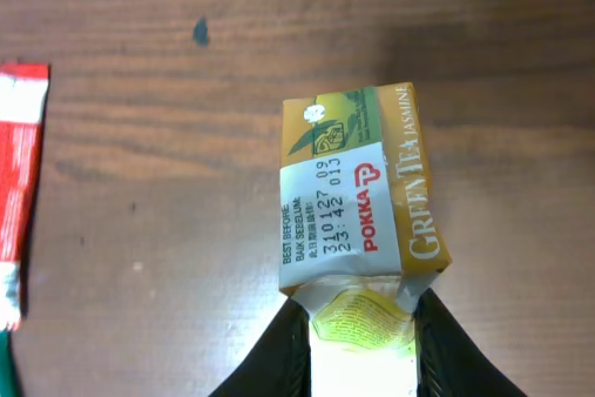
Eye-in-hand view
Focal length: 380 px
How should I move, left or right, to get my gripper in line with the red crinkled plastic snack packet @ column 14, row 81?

left

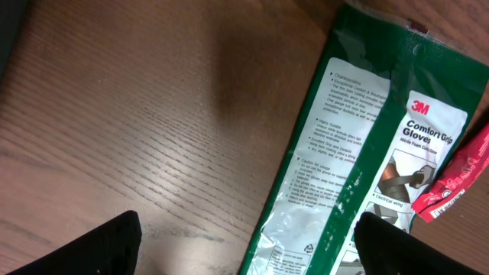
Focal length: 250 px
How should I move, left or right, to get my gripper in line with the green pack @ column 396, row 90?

right

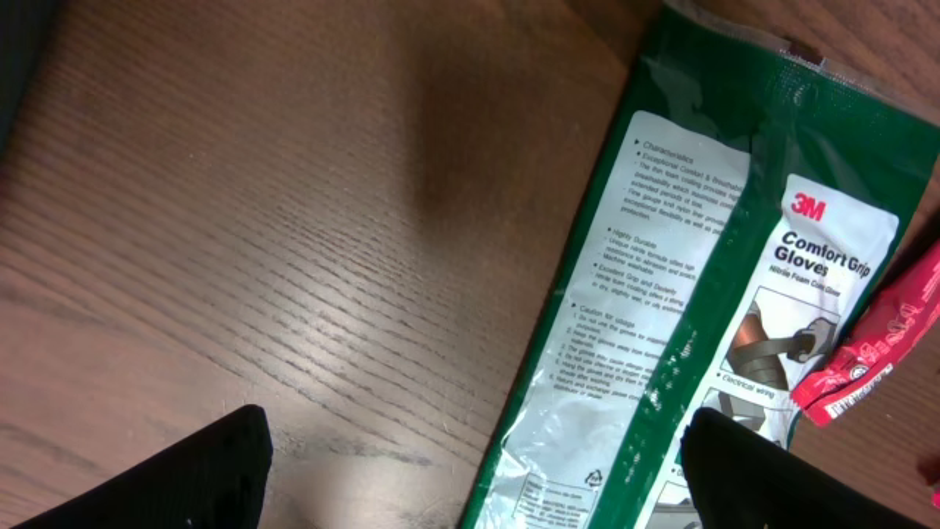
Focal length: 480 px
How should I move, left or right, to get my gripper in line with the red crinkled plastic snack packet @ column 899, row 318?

right

